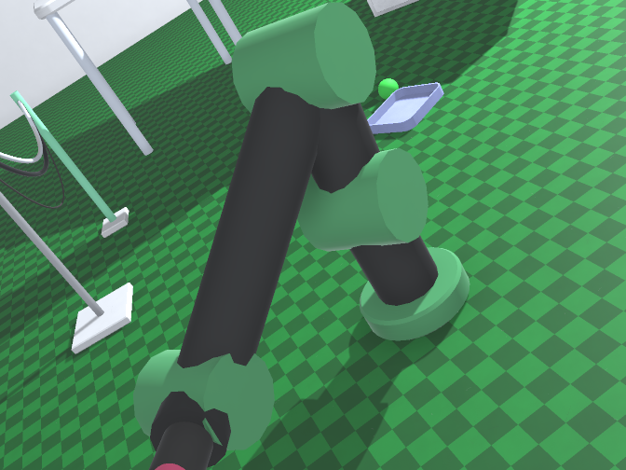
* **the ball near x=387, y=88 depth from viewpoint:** 148.6 cm
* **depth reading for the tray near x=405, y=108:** 143.4 cm
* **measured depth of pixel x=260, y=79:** 77.8 cm
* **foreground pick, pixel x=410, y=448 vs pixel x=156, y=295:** pixel x=410, y=448
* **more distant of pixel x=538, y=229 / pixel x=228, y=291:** pixel x=538, y=229
